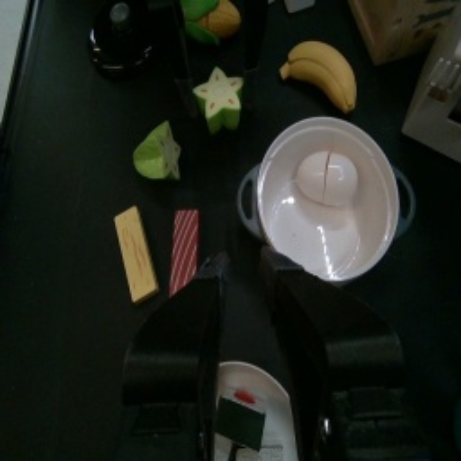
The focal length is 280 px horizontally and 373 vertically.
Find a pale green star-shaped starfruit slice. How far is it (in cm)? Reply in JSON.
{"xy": [155, 157], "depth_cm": 28.6}
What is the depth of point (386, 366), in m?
0.071
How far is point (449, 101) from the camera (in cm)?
25.2
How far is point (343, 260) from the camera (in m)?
0.259
